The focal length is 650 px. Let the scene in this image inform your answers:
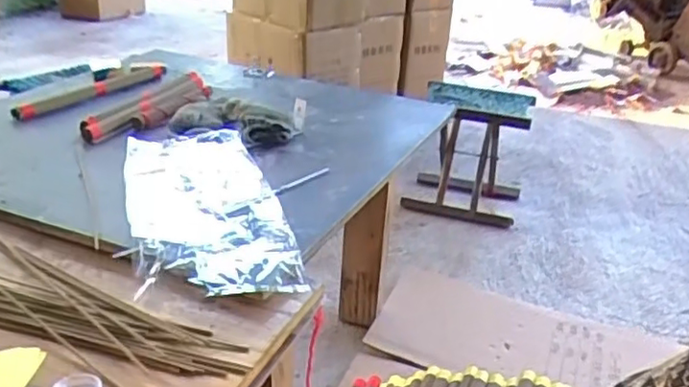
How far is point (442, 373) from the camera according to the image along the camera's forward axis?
988 mm

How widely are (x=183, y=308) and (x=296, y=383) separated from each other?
0.542 m

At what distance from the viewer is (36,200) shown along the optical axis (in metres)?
0.767

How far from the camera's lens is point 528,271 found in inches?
58.41

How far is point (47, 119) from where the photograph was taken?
1032 millimetres

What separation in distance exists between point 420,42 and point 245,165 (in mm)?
1395

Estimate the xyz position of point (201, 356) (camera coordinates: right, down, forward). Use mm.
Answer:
(-124, 142, 562)

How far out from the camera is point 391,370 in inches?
44.17

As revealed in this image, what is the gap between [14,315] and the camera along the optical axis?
596mm

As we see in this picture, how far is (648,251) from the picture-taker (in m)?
1.592

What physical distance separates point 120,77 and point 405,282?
727 millimetres

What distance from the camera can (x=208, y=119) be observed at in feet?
3.241

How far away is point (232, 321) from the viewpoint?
60.6 centimetres

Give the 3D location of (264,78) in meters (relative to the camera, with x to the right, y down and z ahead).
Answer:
(-0.157, -0.227, 1.265)

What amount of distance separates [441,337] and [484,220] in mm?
510

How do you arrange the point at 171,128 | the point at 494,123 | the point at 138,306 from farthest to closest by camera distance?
the point at 494,123, the point at 171,128, the point at 138,306

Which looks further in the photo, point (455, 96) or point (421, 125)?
point (455, 96)

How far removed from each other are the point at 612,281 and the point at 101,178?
3.731ft

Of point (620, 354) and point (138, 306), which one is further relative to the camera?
point (620, 354)

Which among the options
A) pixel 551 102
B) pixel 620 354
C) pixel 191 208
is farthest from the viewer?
pixel 551 102

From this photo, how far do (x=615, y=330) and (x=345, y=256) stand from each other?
1.862 ft

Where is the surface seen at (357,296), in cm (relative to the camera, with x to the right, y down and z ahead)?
(2.5, 20.1, 125.5)

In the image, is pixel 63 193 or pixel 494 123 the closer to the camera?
pixel 63 193
